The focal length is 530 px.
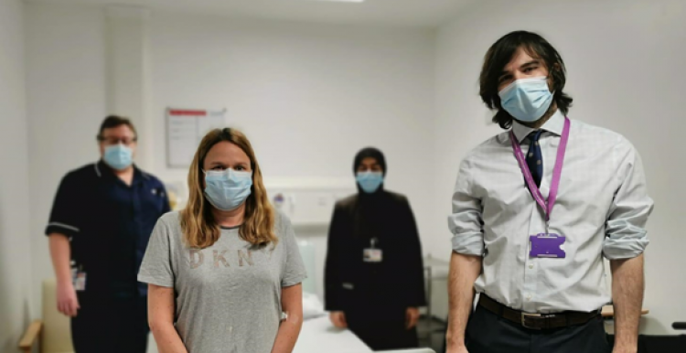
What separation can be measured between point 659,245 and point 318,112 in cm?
243

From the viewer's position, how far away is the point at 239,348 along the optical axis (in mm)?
1498

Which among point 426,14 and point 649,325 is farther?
point 426,14

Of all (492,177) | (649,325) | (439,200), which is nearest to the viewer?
(492,177)

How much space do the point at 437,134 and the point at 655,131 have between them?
200cm

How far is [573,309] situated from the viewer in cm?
144

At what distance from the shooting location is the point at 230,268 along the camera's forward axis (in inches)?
58.9

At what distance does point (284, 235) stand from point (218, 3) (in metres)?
2.41

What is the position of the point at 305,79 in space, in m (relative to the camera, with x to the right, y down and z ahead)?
(-0.28, -0.73, 3.92)

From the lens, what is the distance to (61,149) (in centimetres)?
349

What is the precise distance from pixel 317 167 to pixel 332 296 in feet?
4.14

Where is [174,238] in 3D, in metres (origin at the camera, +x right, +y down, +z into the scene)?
(-0.48, 0.18, 1.50)

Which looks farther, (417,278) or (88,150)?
(88,150)

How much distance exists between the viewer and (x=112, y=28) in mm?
3533

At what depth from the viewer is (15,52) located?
3.18 meters

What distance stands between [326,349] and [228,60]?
2.22 m

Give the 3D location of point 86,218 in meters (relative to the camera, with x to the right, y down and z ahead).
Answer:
(-1.32, 0.21, 2.71)

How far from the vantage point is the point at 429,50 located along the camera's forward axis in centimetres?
415

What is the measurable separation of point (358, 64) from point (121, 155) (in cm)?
194

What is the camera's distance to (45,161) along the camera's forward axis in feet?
11.4

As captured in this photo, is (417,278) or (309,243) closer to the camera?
(417,278)

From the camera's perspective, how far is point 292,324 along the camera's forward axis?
160 centimetres

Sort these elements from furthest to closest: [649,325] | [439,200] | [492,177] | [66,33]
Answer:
[439,200]
[66,33]
[649,325]
[492,177]
